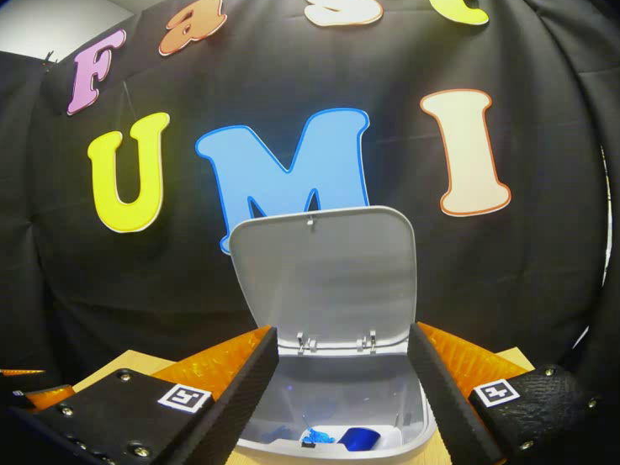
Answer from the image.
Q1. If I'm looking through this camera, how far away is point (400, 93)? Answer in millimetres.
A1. Approximately 458 millimetres.

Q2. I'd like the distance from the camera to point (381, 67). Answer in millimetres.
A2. The camera is 447 millimetres from point (381, 67).

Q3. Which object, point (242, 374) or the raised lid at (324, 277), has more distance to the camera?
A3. I think the raised lid at (324, 277).

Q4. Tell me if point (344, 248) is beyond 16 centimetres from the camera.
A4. Yes

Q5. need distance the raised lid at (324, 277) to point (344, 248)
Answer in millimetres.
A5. Close to 43 millimetres.

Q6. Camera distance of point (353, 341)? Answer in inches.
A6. Around 11.9 inches.

